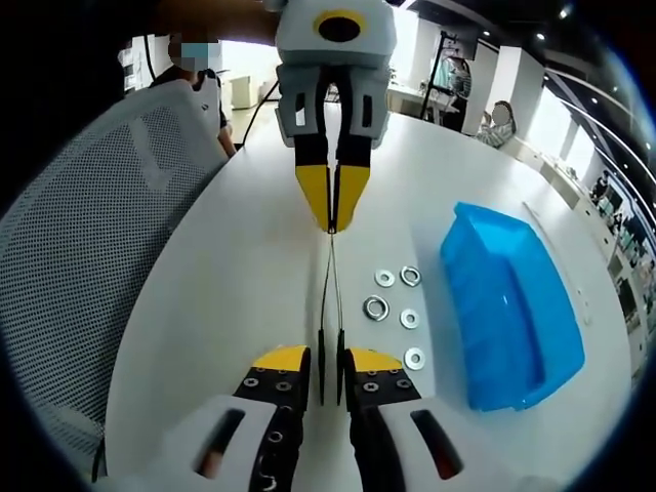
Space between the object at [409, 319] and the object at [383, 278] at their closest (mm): 24
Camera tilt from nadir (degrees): 42
